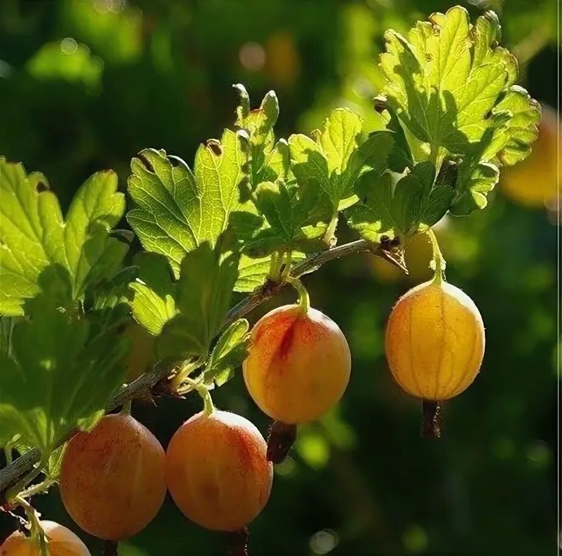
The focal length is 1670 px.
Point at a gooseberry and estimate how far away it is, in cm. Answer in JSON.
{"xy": [114, 478], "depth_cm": 27.1}
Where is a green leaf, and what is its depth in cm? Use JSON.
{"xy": [458, 99], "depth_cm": 28.6}
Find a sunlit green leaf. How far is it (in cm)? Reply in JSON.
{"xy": [185, 196], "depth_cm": 28.1}
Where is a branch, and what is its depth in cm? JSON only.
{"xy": [306, 269], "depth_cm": 28.8}
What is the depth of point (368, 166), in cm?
28.2
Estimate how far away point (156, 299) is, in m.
0.28
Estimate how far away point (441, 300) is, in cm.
29.3
